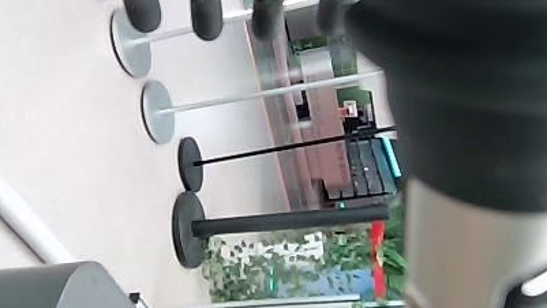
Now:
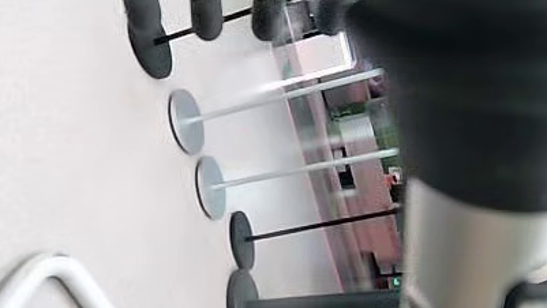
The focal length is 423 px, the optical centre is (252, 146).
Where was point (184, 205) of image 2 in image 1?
[128, 129]
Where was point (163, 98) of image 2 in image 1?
[103, 16]
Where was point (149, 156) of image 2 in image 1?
[83, 74]
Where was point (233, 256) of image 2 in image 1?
[181, 180]
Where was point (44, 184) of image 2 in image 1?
out of view
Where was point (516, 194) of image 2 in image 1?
on the gripper
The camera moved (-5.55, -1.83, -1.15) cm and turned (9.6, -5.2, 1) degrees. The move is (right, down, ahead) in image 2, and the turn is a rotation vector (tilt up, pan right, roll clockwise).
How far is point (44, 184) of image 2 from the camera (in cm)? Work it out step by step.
In image 1: out of view, so can't triangulate
Depth ≈ 80.9 cm
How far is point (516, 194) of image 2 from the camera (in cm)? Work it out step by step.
In image 1: it moves with the camera, so can't triangulate
Depth ≈ 13.7 cm
